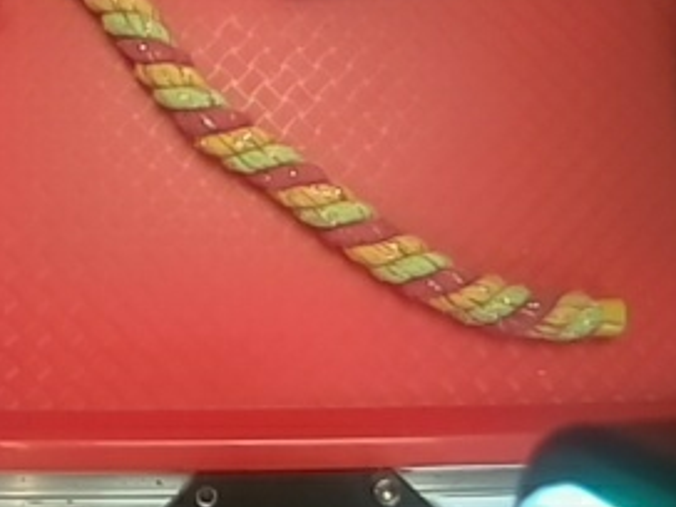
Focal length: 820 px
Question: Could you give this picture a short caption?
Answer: Colourful twisted rope on a red surface

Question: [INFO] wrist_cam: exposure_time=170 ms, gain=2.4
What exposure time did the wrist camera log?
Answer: The logged exposure time was 170 ms.

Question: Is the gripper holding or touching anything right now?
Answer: No, it doesn't appear to be holding or touching anything.

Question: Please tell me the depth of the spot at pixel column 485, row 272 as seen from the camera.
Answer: 29.8 cm.

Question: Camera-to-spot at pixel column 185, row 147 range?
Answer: 28.3 cm.

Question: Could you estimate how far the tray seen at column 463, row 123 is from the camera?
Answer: 30.1 cm.

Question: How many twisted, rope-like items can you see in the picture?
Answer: There is one twisted, rope-like item.

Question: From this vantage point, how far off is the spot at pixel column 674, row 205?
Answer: 31.2 cm.

